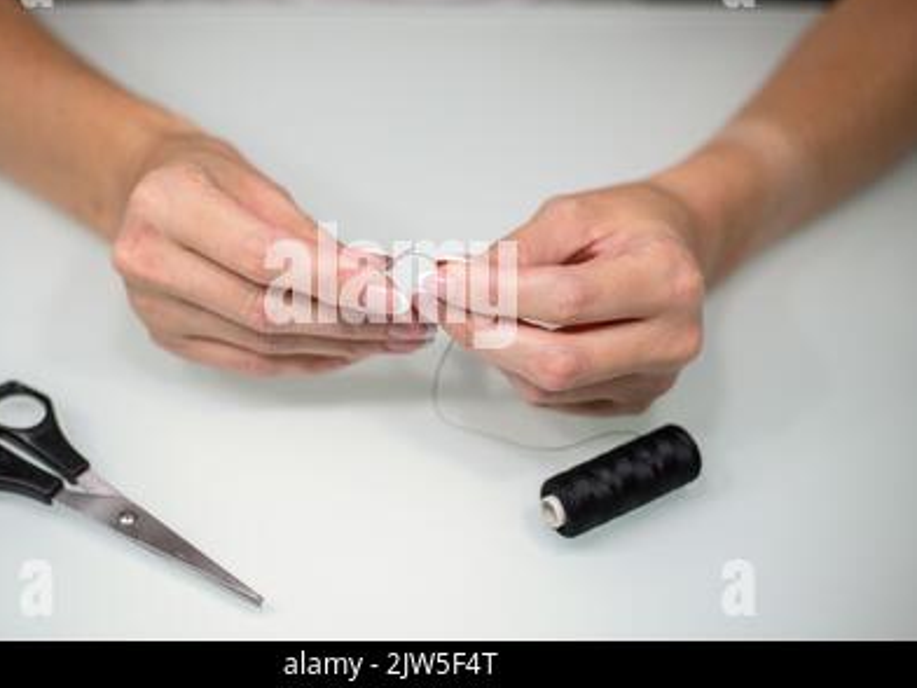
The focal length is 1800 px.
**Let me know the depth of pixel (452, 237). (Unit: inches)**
That's 27.6 in.

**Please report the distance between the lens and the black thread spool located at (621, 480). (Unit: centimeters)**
Depth: 60.0 cm.

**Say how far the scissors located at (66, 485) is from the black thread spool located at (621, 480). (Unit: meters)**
The distance is about 0.186 m.

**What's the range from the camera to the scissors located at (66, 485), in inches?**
Maybe 24.0 in.

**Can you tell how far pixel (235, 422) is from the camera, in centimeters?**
Around 63.8 cm.

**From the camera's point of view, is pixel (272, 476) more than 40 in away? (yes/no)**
no

